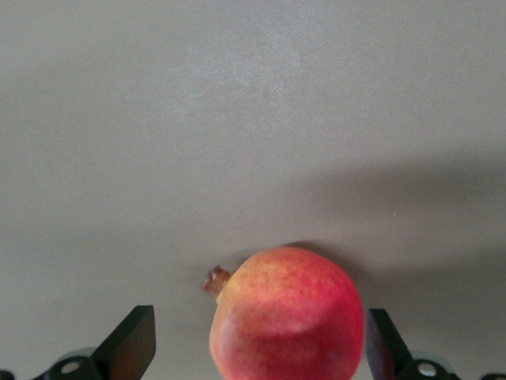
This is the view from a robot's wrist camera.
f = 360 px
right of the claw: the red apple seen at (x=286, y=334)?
Yes.
